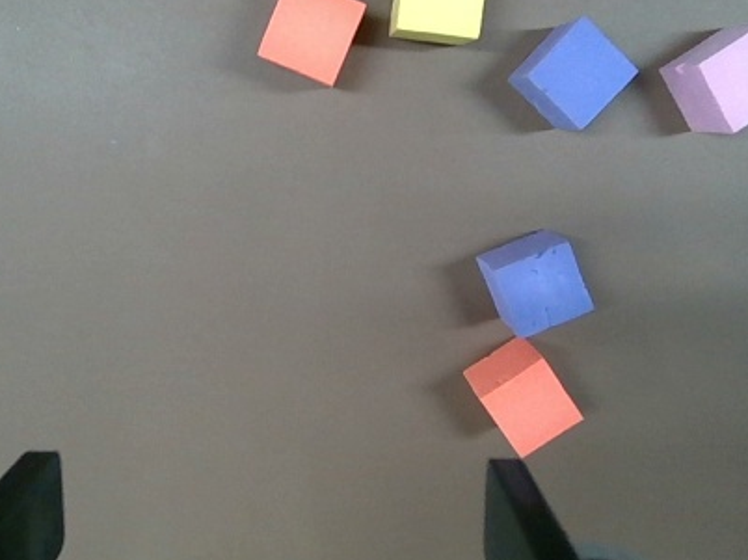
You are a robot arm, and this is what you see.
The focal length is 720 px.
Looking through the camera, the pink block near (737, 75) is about 20.7 inches away.
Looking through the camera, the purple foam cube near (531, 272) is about 21.6 inches away.
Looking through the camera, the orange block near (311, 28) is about 20.4 inches away.
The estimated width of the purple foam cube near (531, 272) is 2.6 inches.
